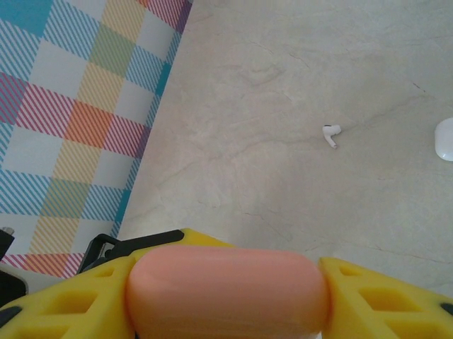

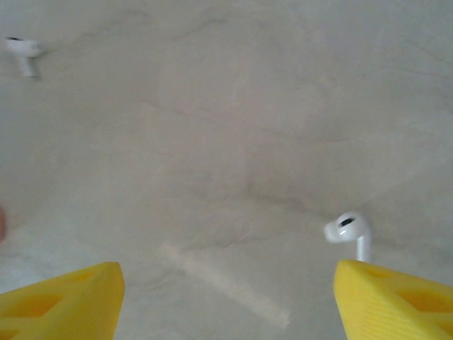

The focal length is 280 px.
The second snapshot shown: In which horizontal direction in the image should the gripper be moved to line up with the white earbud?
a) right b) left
b)
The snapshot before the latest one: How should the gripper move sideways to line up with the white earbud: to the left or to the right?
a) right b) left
a)
